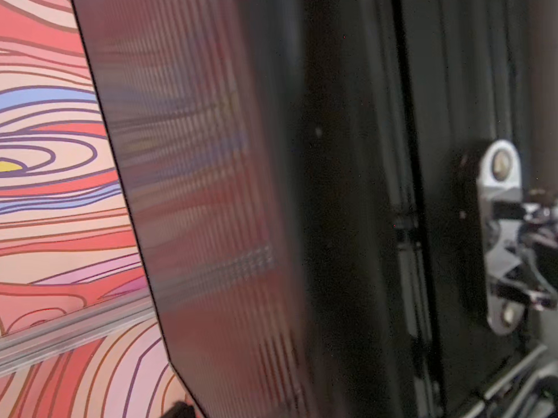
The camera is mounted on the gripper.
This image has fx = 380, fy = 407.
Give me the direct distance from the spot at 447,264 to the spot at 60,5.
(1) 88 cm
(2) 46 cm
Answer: 2
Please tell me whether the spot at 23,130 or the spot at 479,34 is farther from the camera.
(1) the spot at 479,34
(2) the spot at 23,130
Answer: 2
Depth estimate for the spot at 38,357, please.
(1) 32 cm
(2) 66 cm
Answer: 2
